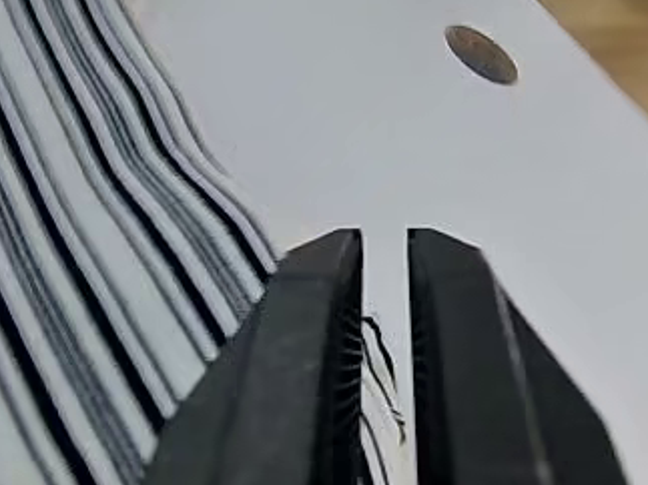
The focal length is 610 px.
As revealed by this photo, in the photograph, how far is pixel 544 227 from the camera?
272mm

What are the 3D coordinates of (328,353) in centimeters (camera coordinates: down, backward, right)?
(1.2, -6.9, 0.1)

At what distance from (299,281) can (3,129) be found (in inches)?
5.80

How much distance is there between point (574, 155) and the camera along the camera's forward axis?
0.324 m

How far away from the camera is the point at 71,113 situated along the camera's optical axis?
0.203 metres

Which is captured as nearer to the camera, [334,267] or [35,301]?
[334,267]

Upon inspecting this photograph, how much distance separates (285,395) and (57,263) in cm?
12.7

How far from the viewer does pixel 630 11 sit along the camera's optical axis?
522 millimetres

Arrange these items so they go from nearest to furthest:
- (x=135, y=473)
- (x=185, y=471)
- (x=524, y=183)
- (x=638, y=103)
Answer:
(x=185, y=471) → (x=135, y=473) → (x=524, y=183) → (x=638, y=103)

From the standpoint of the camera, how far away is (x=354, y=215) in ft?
0.742

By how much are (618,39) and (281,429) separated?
1.653 ft

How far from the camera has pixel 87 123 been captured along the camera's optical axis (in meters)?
0.203

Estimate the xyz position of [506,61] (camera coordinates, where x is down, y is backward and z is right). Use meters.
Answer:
(-0.110, -0.353, 0.110)

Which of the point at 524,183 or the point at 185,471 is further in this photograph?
the point at 524,183

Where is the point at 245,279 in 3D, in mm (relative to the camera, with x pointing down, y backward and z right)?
(11, -192, -23)

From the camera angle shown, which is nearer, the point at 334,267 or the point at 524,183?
the point at 334,267

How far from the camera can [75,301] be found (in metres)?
0.169

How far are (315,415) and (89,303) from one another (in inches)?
4.82

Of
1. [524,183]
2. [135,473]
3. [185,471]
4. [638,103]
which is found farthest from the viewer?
[638,103]

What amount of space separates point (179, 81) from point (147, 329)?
102 mm

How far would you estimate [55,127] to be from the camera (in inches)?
7.78

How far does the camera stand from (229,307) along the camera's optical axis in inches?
7.27
